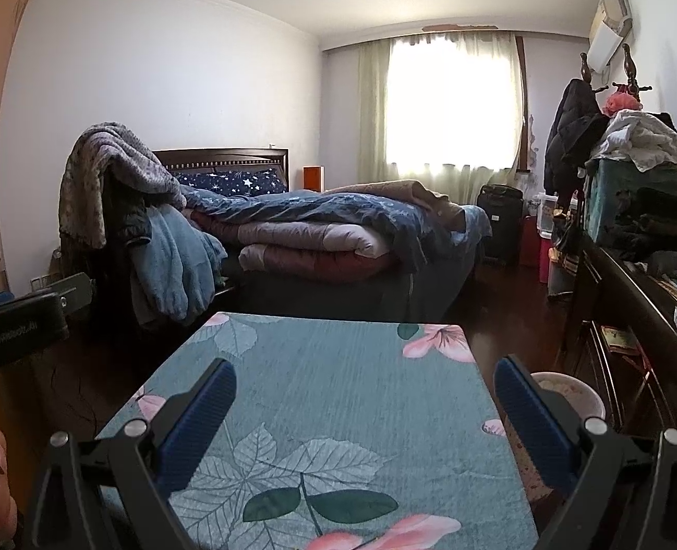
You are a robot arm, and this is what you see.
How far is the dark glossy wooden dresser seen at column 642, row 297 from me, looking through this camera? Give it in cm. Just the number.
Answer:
46.7
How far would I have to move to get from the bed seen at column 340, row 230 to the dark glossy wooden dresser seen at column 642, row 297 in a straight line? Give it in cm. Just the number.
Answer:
81.8
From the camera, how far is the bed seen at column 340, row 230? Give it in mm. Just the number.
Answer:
911
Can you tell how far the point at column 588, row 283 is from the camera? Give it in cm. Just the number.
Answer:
101.9
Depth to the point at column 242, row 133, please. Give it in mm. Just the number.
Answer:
2789
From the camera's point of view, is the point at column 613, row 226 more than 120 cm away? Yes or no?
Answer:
no
